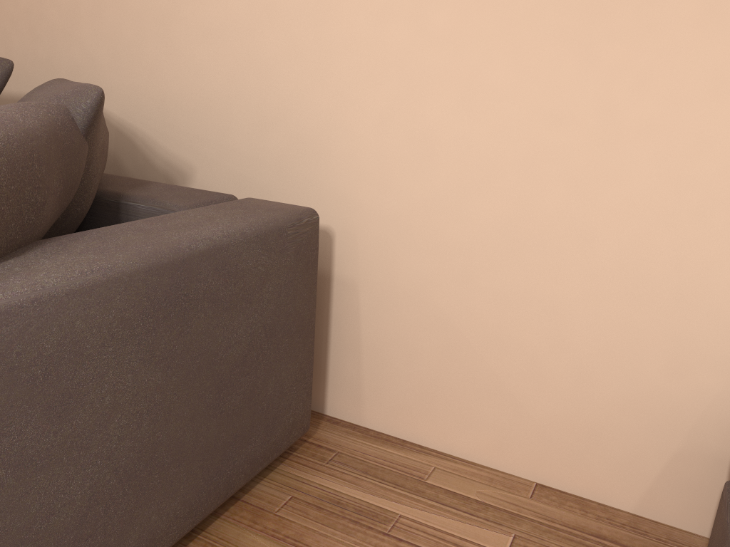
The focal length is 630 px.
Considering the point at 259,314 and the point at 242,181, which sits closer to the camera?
the point at 259,314

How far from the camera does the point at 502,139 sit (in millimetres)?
1680

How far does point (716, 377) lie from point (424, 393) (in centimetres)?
80

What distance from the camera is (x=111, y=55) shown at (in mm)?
2228

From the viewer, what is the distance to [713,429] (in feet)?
5.27

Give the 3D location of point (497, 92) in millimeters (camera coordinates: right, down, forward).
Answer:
(347, -476, 1659)

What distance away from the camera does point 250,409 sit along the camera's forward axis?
62.9 inches

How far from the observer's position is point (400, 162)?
1.83 m

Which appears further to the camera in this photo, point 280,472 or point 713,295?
point 280,472

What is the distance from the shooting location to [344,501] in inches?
67.9

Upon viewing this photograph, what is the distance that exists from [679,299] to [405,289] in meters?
0.74

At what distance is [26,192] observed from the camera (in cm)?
112

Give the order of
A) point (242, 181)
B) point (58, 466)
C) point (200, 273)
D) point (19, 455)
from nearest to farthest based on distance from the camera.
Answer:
point (19, 455), point (58, 466), point (200, 273), point (242, 181)

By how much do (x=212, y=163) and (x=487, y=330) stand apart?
1.07 m

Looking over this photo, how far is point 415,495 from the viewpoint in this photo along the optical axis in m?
1.77

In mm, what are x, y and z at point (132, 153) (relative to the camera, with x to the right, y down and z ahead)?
(-841, -435, 2291)

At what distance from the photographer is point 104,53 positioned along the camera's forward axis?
2.24 metres

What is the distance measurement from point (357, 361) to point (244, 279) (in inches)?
27.2

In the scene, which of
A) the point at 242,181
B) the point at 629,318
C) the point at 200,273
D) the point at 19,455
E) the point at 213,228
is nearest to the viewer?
the point at 19,455

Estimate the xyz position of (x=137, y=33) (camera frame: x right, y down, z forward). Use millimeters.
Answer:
(-776, -818, 2155)

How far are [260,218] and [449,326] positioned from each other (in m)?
0.67

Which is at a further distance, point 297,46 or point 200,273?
point 297,46

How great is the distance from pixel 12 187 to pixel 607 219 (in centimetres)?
133
